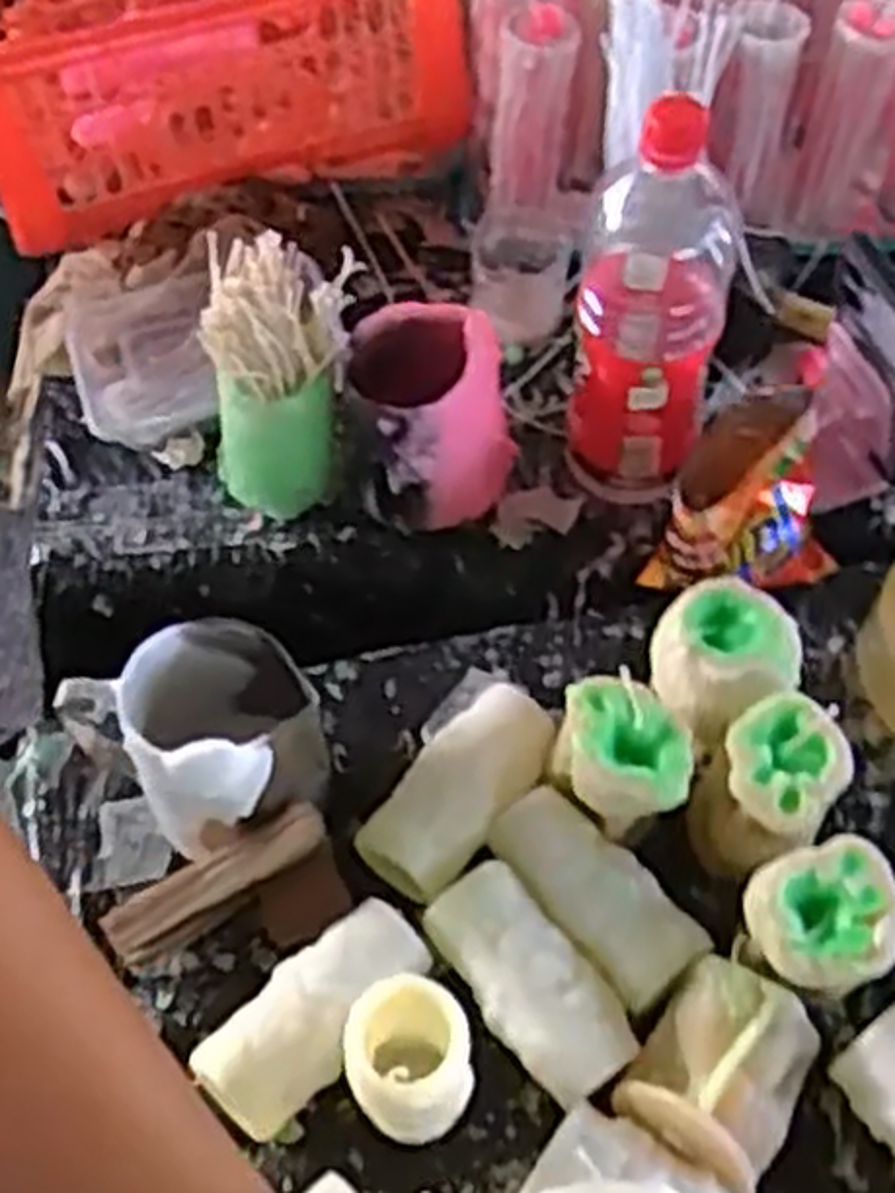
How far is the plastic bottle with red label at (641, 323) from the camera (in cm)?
74.8
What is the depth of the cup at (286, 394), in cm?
78.3
